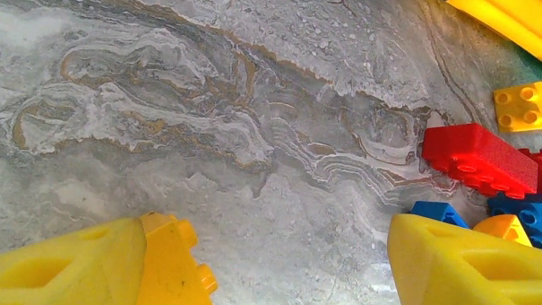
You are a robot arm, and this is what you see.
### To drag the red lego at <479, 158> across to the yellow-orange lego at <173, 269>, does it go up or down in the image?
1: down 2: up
1: down

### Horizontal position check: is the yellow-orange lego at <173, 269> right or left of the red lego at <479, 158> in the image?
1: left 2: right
1: left

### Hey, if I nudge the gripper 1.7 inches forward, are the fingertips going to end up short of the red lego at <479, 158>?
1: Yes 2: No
1: Yes

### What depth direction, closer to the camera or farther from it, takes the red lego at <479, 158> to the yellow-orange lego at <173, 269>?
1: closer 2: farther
1: closer

